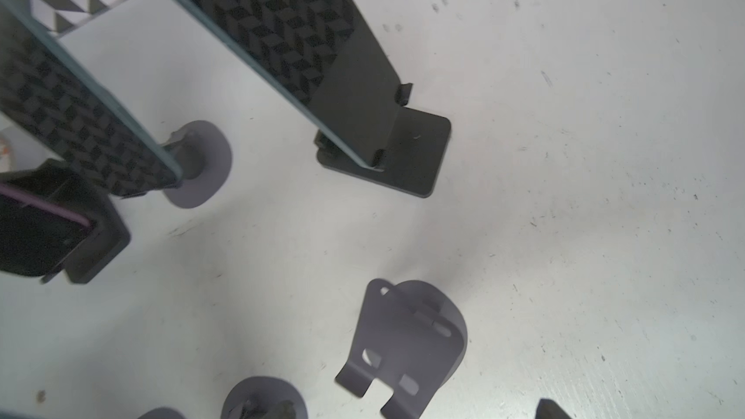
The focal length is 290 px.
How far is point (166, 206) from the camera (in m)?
0.302
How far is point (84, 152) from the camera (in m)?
0.216
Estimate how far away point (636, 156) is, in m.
0.237
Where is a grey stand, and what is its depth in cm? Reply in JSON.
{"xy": [411, 333], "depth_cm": 16.2}
